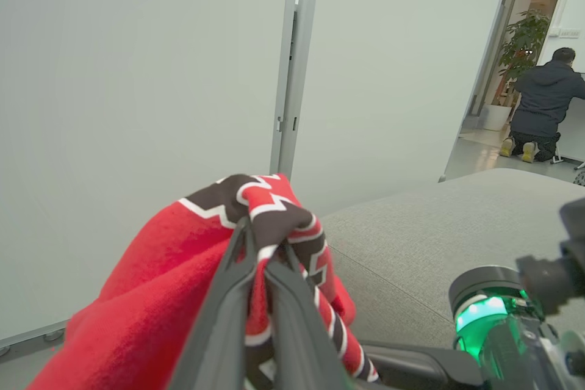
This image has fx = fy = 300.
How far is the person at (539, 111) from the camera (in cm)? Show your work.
Physical size ≈ 99.7 cm
Edge pixels: (505, 156), (573, 70)
Size in the image = √((573 - 505)² + (156 - 70)²) = 110 px
Distance = focal length · physical size / size in the image = 300 · 99.7 / 110 = 271.9 cm
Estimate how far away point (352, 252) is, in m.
0.50
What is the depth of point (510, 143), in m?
3.21
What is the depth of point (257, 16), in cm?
60.8
